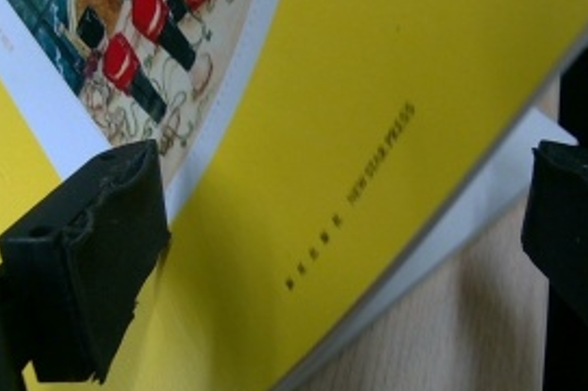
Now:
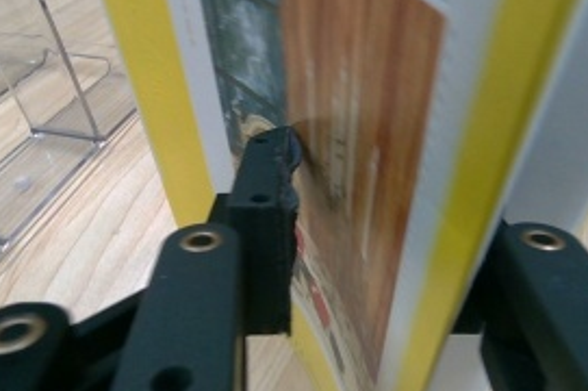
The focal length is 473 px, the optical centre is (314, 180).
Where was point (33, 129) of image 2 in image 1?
out of view
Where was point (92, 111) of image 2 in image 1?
out of view
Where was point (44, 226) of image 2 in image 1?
out of view
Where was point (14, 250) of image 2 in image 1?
out of view
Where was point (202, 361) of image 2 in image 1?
on the gripper
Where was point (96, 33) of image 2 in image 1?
out of view
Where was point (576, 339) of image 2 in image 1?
on the gripper
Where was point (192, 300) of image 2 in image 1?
on the gripper
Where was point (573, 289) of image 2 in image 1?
on the gripper
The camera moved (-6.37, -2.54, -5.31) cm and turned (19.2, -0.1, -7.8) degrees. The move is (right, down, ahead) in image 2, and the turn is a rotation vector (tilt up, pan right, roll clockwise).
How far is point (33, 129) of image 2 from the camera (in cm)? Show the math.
Same point in image 1: out of view, so can't triangulate
Estimated depth ≈ 28.7 cm
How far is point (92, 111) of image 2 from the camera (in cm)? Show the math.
Same point in image 1: out of view, so can't triangulate
Estimated depth ≈ 30.0 cm
